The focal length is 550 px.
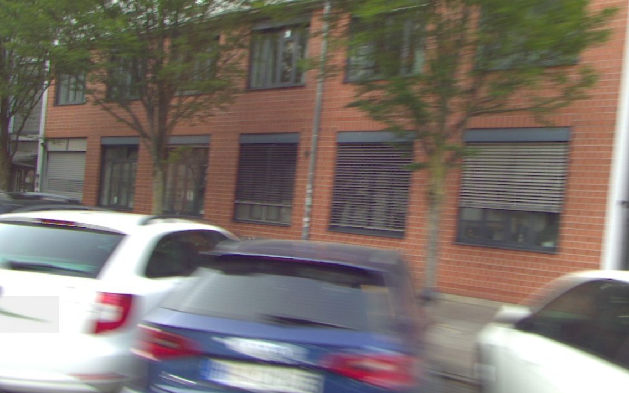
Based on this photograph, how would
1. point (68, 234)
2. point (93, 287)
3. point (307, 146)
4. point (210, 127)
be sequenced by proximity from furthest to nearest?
point (210, 127), point (307, 146), point (68, 234), point (93, 287)

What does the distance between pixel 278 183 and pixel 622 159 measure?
8.90m

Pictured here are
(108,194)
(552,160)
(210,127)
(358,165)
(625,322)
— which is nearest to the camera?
(625,322)

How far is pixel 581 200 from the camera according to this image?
34.5 feet

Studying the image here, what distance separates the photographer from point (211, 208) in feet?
56.9

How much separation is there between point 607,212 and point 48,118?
855 inches

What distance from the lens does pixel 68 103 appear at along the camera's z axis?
2338 cm

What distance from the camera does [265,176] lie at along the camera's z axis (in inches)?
637

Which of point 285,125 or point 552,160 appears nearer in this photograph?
point 552,160

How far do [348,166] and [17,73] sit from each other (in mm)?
10643

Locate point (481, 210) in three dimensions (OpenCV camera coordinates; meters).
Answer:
(3.74, 0.28, 11.92)

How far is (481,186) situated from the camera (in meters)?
12.0

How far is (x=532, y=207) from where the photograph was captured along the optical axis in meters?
11.2

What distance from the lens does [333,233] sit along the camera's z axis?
46.9ft

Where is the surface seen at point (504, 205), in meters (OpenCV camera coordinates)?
(4.13, 0.16, 11.60)

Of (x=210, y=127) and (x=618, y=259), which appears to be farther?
(x=210, y=127)

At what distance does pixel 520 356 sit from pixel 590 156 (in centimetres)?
838

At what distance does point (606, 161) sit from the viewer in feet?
33.9

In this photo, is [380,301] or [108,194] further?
[108,194]

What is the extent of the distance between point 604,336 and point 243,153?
14732 mm

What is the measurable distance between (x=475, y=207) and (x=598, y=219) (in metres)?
2.63

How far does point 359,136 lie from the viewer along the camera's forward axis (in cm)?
1420

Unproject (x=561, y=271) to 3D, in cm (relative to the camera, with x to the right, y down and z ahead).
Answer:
(501, 144, 1056)
